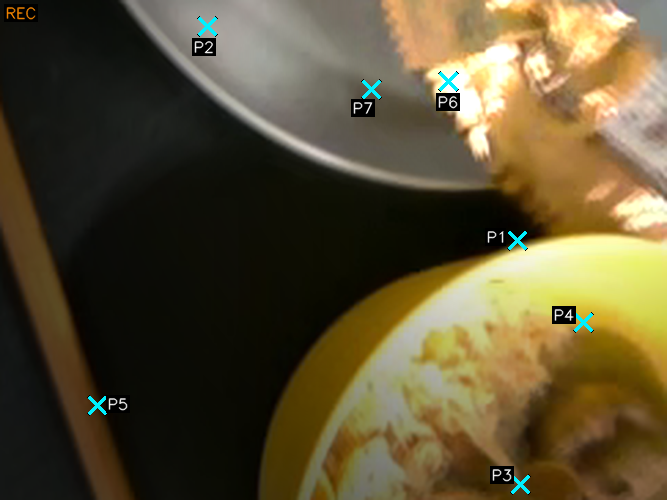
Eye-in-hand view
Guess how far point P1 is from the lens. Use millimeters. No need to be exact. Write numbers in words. Two hundred twenty-five millimetres.
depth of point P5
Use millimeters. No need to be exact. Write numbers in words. One hundred eighty-six millimetres.
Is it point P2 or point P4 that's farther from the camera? Point P4.
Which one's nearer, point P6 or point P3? Point P6.
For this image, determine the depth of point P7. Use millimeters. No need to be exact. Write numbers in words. Two hundred millimetres.
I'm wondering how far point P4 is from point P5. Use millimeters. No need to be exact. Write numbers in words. One hundred twelve millimetres.
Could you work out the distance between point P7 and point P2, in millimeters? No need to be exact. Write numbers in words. Forty-three millimetres.
